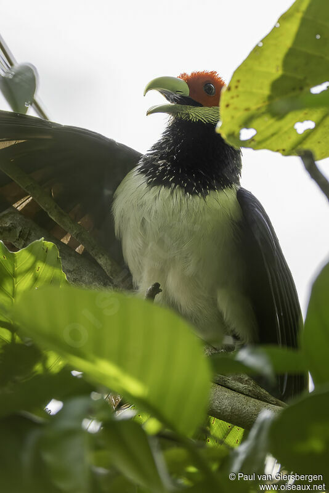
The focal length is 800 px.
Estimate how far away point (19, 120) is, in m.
0.569
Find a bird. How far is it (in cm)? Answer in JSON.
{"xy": [204, 228], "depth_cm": 59.8}
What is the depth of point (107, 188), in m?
0.649
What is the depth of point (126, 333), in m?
0.291
